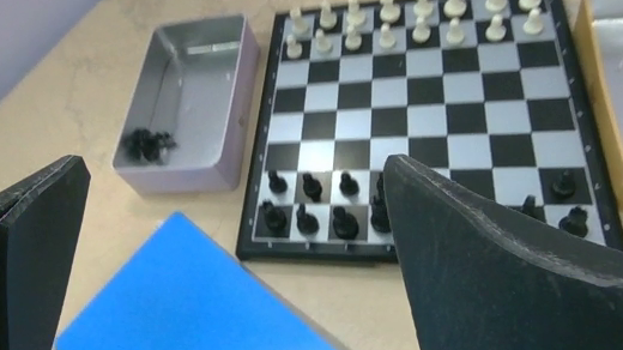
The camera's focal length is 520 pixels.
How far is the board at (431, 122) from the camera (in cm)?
43.0
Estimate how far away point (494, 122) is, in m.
0.43
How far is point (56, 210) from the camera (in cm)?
12.4
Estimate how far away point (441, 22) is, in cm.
50.3
